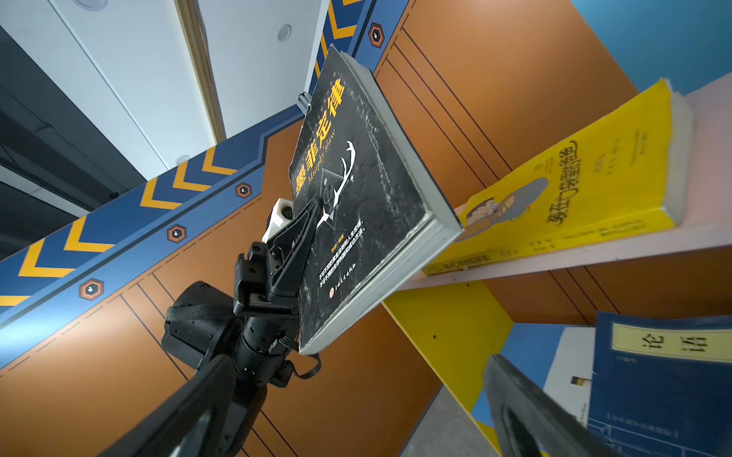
> If the arm swaps the places of the black book near (387, 222) and the yellow book near (601, 189), which way does the black book near (387, 222) travel in the image, left or right?
Right
> If a tool sits on the left side of the yellow book near (601, 189) in the camera's view and pushes it sideways, will the yellow book near (601, 189) move away from the gripper?
Yes
